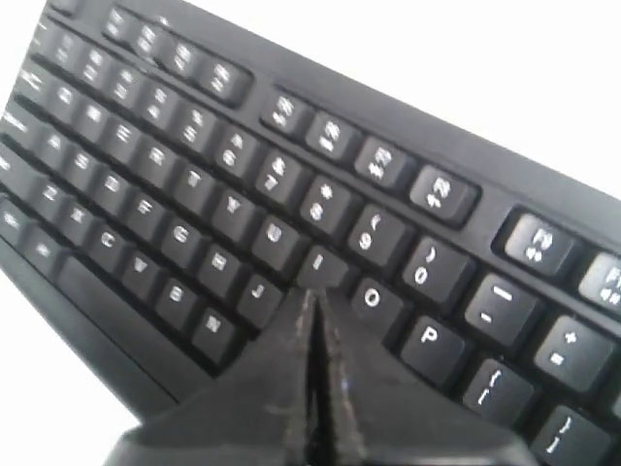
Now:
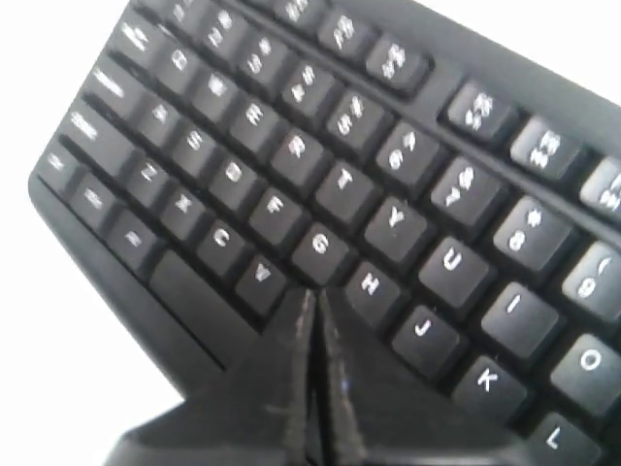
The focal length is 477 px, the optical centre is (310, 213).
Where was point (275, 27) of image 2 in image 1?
[133, 61]
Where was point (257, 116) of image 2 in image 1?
[125, 136]
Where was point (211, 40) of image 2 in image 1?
[86, 77]
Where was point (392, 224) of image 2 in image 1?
[228, 212]
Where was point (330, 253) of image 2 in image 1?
[186, 242]
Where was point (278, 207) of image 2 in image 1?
[147, 209]
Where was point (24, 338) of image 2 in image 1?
out of view
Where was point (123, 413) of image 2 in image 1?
[57, 398]
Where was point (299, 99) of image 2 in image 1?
[154, 118]
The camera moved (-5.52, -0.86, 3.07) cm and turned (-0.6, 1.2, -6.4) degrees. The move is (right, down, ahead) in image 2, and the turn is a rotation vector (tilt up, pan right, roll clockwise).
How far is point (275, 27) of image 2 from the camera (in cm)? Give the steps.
Match in image 1: (133, 61)
Lens distortion: small
Without the rotation = (133, 61) rotated by (0.6, -1.2, 6.4) degrees = (140, 35)
Shift in x = 140 − 275 = -135 px
Pixels from centre = 140 − 310 = -170 px
Depth = (focal length × move right − pixels from centre × move ahead) / shift = (477 × (-5.52) − (-170) × 3.07) / (-135) = (-2633.04 − (-521.9)) / (-135) = -2111.14 / (-135) = 15.6 cm
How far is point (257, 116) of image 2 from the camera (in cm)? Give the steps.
Match in image 1: (125, 136)
Lens distortion: small
Without the rotation = (125, 136) rotated by (0.6, -1.2, 6.4) degrees = (123, 109)
Shift in x = 123 − 257 = -134 px
Pixels from centre = 123 − 310 = -187 px
Depth = (focal length × move right − pixels from centre × move ahead) / shift = (477 × (-5.52) − (-187) × 3.07) / (-134) = (-2633.04 − (-574.09)) / (-134) = -2058.95 / (-134) = 15.4 cm
